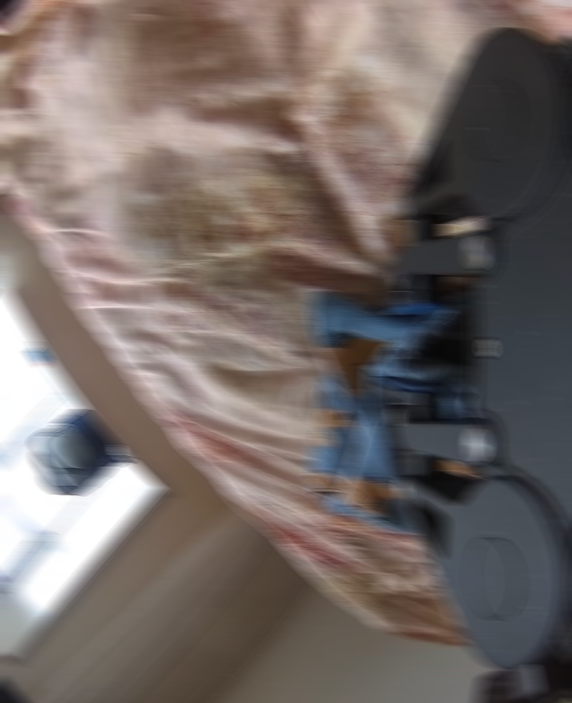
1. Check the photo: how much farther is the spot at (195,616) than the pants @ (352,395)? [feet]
Something like 4.1 feet.
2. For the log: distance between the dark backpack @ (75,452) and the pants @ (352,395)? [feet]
Looks like 5.4 feet.
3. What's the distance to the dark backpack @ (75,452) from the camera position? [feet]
4.1 feet, roughly.
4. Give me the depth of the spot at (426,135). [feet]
It's roughly 0.3 feet from the lens.
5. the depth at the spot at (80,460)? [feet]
I'd say 4.2 feet.
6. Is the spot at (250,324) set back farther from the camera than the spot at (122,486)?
No.
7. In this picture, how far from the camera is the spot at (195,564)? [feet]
Depth: 4.7 feet.
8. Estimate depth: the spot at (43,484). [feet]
5.1 feet.
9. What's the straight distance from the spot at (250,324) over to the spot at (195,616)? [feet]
Somewhere around 6.9 feet.
